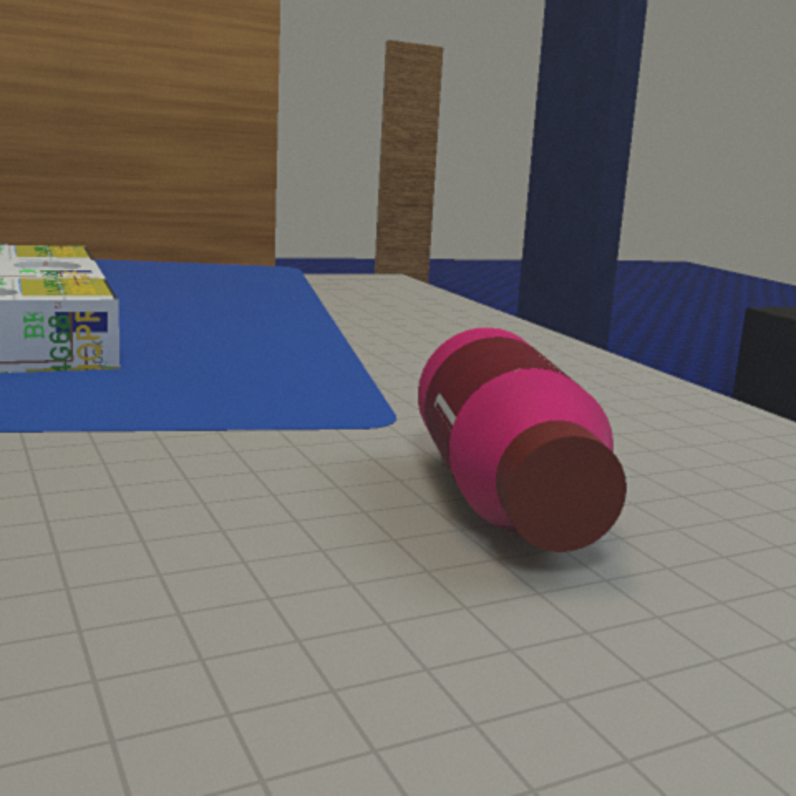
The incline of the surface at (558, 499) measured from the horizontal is 90°.
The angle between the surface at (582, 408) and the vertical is 51°.
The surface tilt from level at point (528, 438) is 37°.
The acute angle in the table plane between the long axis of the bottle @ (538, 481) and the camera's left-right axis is 82°.
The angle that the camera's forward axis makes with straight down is 74°.
